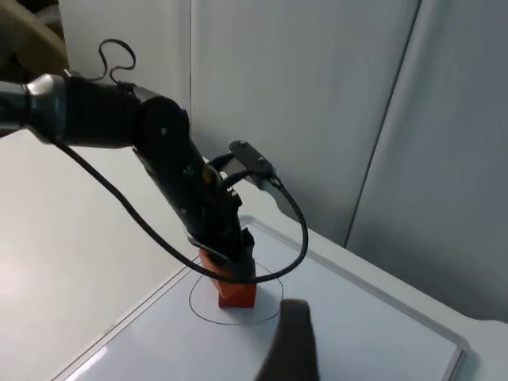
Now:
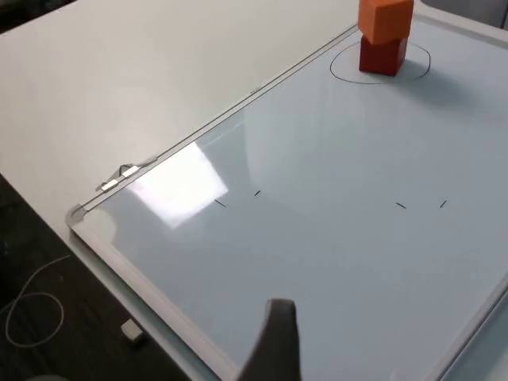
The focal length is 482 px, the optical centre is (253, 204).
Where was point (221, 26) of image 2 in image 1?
[82, 232]
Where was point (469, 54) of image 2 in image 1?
[317, 288]
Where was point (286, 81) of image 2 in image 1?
[145, 316]
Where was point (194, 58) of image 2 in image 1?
[47, 276]
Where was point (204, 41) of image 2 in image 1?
[61, 252]
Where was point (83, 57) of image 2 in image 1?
out of view
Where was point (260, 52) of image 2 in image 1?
[121, 272]
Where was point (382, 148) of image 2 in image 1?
out of view
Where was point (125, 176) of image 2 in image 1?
out of view
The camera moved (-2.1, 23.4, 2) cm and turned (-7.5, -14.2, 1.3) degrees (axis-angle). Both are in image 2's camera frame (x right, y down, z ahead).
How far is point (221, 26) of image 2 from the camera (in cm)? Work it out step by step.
Same point in image 1: (82, 232)
Lens distortion: small
Corrected for the turn = (82, 232) rotated by (7.5, 14.2, -1.3) degrees = (208, 171)
Parallax in y = 171 - 26 = 145 px
Pixels from centre = 171 - 204 = -33 px
Depth = (focal length · move down - pixels from centre · move ahead) / parallax = (482 · 23.4 - (-33) · 2) / 145 = (11278.8 - (-66)) / 145 = 11344.8 / 145 = 78.2 cm
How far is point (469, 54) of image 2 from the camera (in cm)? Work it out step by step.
Same point in image 1: (317, 288)
Lens distortion: small
Corrected for the turn = (317, 288) rotated by (7.5, 14.2, -1.3) degrees = (445, 224)
Parallax in y = 224 - 54 = 170 px
Pixels from centre = 224 - 204 = 20 px
Depth = (focal length · move down - pixels from centre · move ahead) / parallax = (482 · 23.4 - 20 · 2) / 170 = (11278.8 - 40) / 170 = 11238.8 / 170 = 66.1 cm
